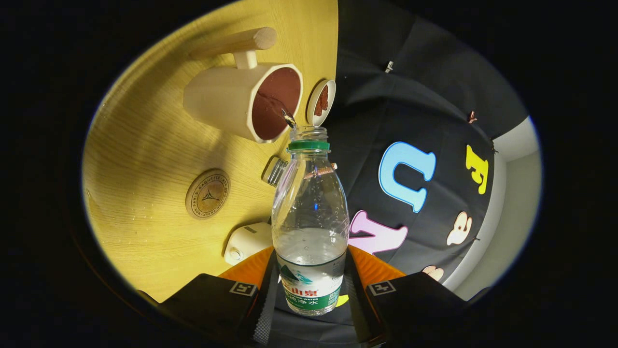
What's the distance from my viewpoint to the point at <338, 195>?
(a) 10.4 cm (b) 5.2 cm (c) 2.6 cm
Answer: a
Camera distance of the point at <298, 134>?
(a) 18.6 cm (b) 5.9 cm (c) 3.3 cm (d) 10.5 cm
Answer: d
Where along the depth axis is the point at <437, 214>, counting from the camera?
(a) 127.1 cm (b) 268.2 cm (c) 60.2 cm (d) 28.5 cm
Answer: c
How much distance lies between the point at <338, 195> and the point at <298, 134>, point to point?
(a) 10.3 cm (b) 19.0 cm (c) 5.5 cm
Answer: c
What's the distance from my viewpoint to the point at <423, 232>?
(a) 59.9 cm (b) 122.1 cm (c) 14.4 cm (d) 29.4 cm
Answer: a
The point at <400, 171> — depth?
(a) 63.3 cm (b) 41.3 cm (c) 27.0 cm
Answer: a
